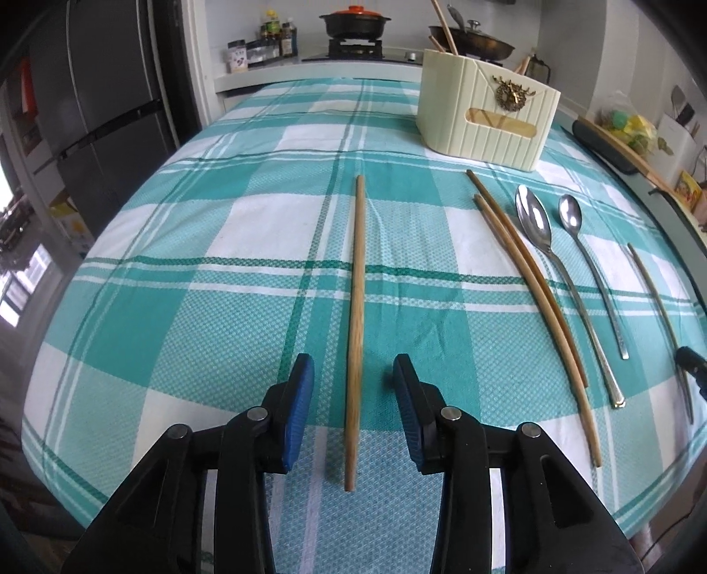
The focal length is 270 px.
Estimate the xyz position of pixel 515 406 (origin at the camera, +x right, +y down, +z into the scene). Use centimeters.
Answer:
(8.4, 5.8, 11.3)

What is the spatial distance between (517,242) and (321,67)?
69.3 cm

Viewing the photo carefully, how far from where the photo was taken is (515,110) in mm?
211

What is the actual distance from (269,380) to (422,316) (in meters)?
0.09

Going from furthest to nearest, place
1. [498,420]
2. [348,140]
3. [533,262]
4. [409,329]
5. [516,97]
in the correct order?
1. [348,140]
2. [516,97]
3. [533,262]
4. [409,329]
5. [498,420]

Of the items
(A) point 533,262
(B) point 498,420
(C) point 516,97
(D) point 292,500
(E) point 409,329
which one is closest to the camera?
(D) point 292,500

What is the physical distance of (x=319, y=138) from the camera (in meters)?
0.29

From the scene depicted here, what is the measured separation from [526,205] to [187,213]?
297mm

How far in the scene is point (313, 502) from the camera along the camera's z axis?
0.292 ft

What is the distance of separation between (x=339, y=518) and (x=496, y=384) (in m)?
0.10

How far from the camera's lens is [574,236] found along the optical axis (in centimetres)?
20.0

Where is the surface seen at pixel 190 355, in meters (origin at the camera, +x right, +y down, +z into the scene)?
(-0.089, 0.035, 0.129)

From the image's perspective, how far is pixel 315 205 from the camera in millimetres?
208

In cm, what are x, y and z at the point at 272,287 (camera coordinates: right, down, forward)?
(-4.7, -0.3, 15.9)

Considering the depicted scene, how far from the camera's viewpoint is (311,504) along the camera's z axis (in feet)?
0.29

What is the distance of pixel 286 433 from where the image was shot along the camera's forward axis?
7.1cm

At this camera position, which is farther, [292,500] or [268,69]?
[268,69]

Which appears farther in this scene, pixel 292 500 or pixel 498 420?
pixel 498 420

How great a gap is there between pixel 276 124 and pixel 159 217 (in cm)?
23.0

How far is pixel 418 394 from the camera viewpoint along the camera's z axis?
0.09 metres

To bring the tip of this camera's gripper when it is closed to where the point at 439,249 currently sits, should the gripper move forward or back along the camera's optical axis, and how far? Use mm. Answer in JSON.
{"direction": "forward", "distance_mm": 49}

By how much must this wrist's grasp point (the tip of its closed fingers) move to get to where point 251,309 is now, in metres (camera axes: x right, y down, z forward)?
(-0.057, -0.025, 0.018)

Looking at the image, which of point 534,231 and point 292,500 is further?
point 534,231

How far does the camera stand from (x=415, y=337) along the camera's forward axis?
139 mm

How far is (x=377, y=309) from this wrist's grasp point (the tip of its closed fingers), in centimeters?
3.5

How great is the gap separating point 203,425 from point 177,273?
111mm

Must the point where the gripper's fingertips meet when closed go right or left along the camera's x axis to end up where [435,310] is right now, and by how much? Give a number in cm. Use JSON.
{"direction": "right", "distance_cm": 4.8}
